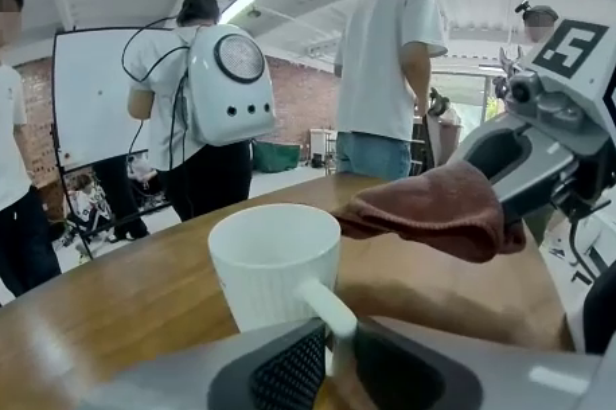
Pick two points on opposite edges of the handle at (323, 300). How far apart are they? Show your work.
Physical span ≈ 3.8 cm
Opposite edges: (306, 281), (353, 335)
Span in pixels = sqrt((353 - 306)^2 + (335 - 281)^2) = 72 px
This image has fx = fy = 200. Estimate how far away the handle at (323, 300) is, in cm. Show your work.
Distance from the camera = focal length * physical span / span in pixels = 200 * 3.8 / 72 = 10.6 cm
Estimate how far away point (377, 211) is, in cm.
13.5
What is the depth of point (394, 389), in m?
0.069
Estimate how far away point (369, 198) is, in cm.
14.0
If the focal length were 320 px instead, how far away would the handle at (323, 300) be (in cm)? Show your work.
Distance from the camera = focal length * physical span / span in pixels = 320 * 3.8 / 72 = 16.9 cm
